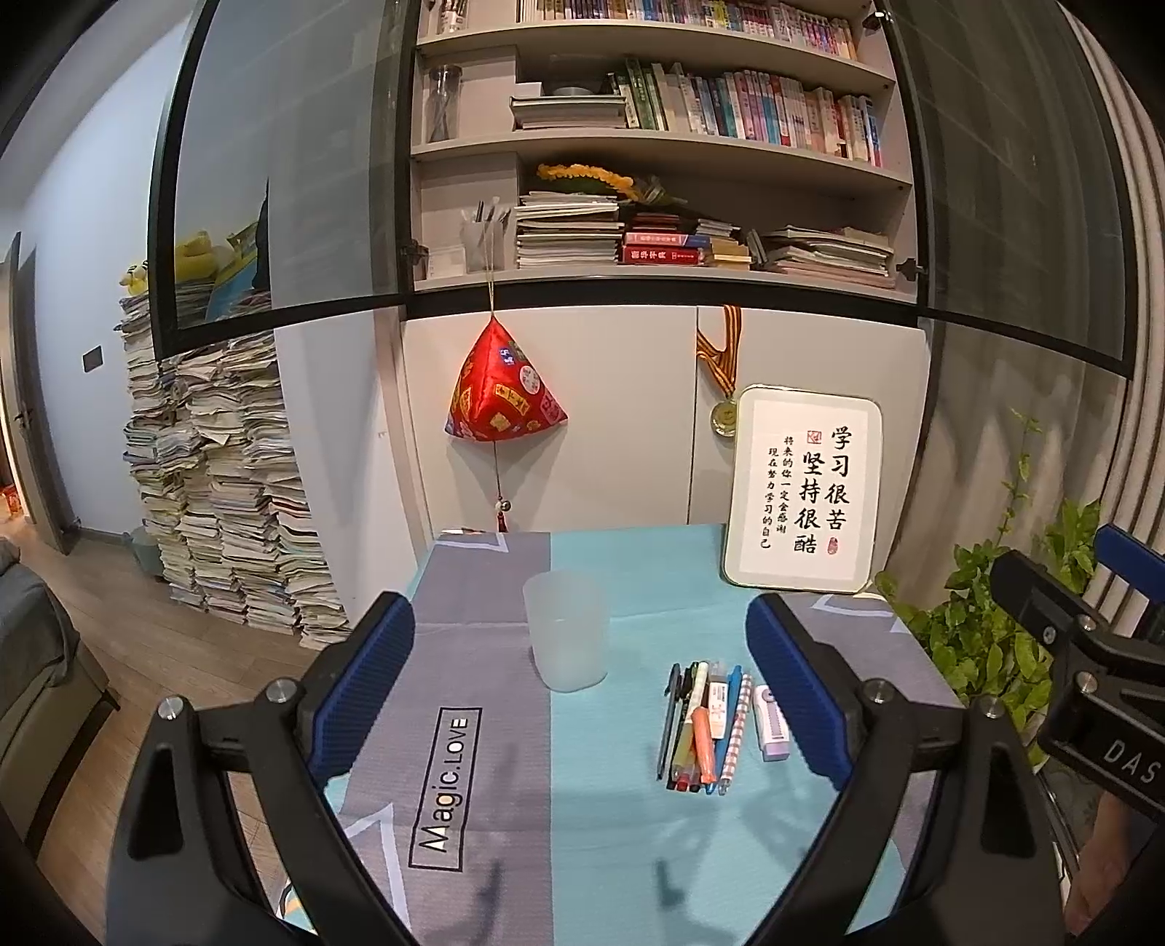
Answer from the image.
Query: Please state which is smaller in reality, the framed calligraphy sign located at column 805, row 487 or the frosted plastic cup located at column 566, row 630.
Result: the frosted plastic cup
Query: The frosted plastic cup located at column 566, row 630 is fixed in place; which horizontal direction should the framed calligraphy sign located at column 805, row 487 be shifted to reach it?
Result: left
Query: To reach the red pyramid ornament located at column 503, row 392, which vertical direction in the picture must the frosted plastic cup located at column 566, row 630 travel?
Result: up
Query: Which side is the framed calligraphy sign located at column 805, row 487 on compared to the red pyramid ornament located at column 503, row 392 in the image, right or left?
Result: right
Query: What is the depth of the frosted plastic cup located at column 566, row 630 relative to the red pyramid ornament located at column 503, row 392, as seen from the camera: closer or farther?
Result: closer
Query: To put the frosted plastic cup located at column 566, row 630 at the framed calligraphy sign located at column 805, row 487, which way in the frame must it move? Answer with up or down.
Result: up
